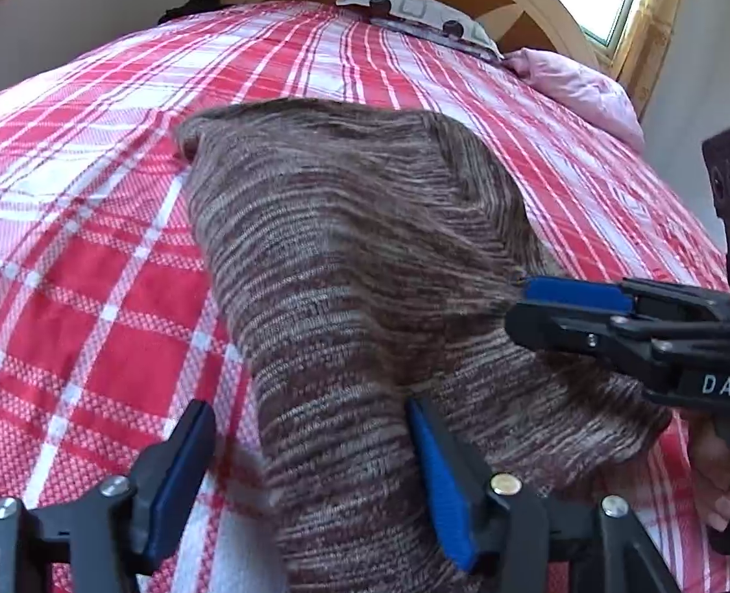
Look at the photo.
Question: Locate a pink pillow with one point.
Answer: column 579, row 86

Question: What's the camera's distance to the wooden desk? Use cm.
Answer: No wooden desk in view, so I can't say.

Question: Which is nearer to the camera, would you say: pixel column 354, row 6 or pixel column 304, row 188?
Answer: Pixel column 304, row 188.

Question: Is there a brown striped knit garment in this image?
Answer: Yes.

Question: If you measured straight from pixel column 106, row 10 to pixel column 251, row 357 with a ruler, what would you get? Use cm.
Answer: 193.4 cm.

